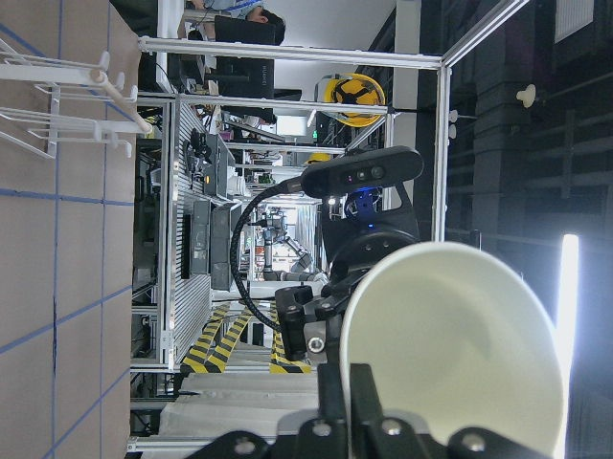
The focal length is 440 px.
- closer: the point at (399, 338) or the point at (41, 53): the point at (399, 338)
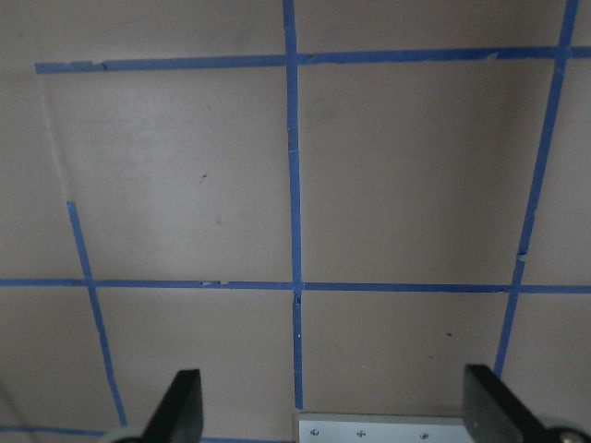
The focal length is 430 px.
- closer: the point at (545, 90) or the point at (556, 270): the point at (545, 90)
